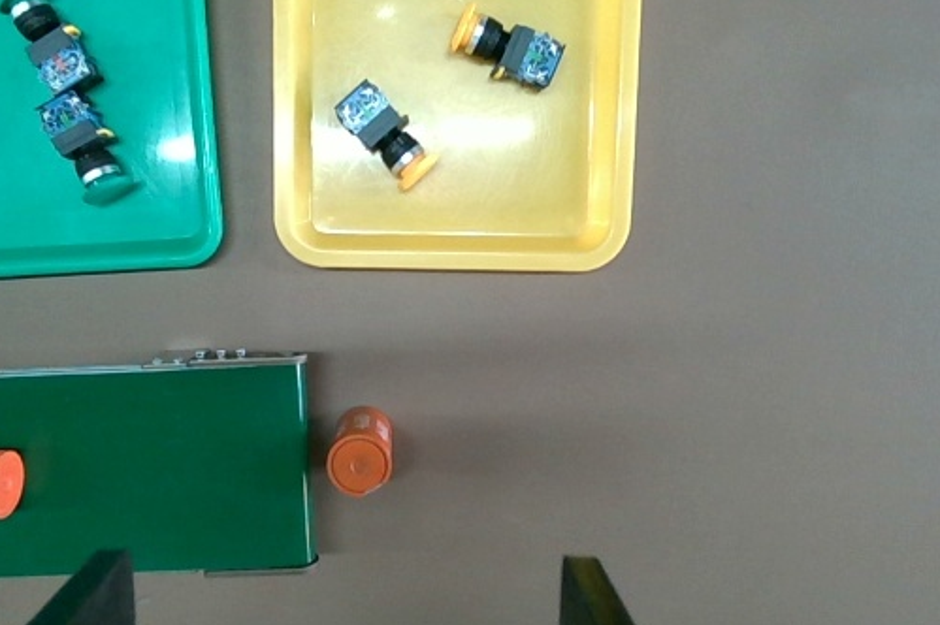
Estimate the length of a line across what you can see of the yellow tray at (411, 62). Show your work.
Actual size ≈ 26.3 cm
Opposite edges: (275, 62), (637, 62)
Size in the image = 637 − 275 = 362 px
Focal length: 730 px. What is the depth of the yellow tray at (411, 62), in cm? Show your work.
Distance = focal length × actual size ÷ size in the image = 730 × 26.3 ÷ 362 = 53.0 cm
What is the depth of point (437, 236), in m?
0.567
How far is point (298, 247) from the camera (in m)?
0.543
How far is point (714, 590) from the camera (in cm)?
60.7
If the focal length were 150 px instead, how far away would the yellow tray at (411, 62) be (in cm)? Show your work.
Distance = focal length × actual size ÷ size in the image = 150 × 26.3 ÷ 362 = 10.9 cm
